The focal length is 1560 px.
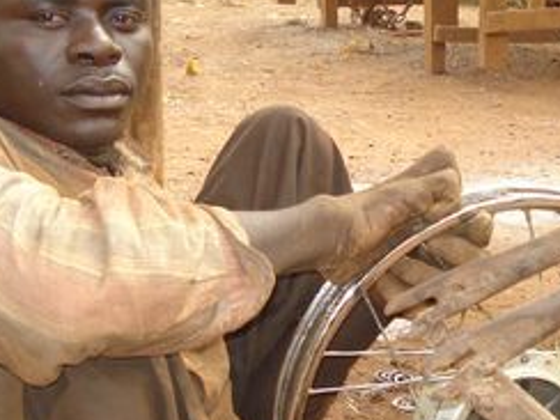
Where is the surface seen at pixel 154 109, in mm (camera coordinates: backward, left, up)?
(-4246, 340, 275)

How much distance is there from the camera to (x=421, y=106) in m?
6.39

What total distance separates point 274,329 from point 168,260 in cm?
69

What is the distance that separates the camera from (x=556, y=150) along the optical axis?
5674 millimetres

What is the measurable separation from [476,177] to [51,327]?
362 cm

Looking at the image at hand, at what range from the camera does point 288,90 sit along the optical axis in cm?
676

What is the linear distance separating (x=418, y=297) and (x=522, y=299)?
6.81ft

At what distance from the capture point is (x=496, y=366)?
183cm

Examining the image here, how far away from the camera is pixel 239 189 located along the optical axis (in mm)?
2495

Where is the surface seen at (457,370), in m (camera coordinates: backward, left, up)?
(-1.84, -0.21, -0.19)

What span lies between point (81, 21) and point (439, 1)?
204 inches

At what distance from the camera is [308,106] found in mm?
6399

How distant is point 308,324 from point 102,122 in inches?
17.3

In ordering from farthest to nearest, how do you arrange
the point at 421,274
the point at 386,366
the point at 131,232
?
1. the point at 386,366
2. the point at 421,274
3. the point at 131,232

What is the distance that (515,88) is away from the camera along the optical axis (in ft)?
22.3

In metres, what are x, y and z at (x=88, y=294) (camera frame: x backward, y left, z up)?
(-1.77, 0.22, -0.10)

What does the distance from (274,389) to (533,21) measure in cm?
454

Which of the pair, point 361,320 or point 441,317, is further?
point 361,320

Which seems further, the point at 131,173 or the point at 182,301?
the point at 131,173

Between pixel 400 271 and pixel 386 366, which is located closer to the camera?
pixel 400 271

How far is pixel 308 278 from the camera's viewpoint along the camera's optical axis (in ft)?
8.06

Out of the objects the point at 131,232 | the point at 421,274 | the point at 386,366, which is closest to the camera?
the point at 131,232

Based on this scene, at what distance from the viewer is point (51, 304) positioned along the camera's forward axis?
1758 mm
